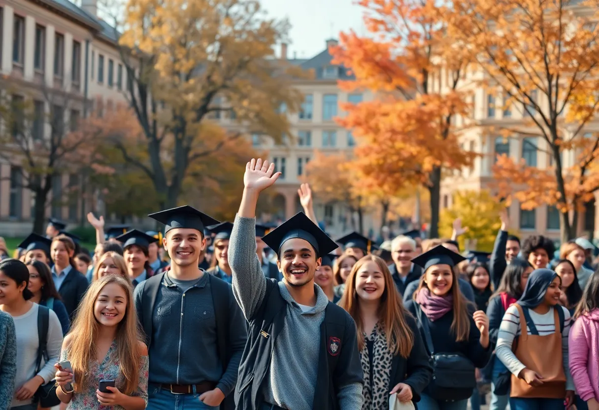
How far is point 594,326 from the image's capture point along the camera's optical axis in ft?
20.6

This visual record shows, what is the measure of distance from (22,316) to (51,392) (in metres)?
0.59

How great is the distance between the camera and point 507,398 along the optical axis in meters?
7.75

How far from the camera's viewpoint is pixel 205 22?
105 feet

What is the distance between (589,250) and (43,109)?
92.1ft

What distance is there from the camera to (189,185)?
41594 millimetres

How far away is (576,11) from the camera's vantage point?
709 inches

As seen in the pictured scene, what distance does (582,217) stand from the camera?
52500 mm

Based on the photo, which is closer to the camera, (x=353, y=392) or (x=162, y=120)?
(x=353, y=392)

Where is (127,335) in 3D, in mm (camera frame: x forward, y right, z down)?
(5043, -1069, 809)

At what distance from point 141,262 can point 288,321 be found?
4.09 metres

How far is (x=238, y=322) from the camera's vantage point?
213 inches

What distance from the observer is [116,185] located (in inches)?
1608

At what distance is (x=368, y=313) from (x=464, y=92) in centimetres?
1794

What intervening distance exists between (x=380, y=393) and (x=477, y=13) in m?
13.1

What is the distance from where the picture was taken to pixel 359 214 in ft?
225

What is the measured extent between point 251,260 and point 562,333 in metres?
3.55

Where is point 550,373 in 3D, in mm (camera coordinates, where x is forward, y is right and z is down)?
(6609, 2046, 1373)

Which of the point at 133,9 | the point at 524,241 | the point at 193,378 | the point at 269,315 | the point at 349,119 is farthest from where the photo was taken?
the point at 133,9

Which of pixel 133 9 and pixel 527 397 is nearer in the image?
pixel 527 397

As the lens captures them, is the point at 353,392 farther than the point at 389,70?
No

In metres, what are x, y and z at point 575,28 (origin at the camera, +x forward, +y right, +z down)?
(16.88, 5.73, -3.66)

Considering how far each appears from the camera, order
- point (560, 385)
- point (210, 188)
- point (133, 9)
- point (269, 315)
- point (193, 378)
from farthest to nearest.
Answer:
point (210, 188), point (133, 9), point (560, 385), point (193, 378), point (269, 315)
